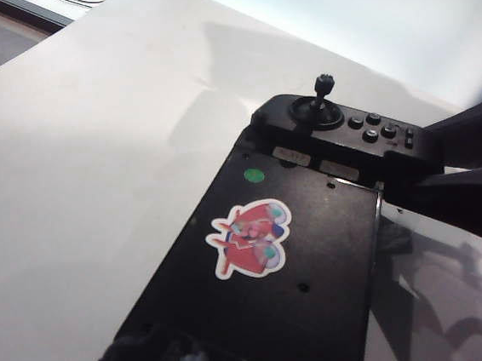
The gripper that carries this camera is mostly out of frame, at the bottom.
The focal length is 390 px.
> How far off is the pinkish sticker from whoever took this picture? Report lengths in millimetres. No need to be exact.
About 167 mm.
> Lateral shift needed to align the end effector with the pinkish sticker? Report lengths in millimetres. No need to be exact.
Right by 20 mm.
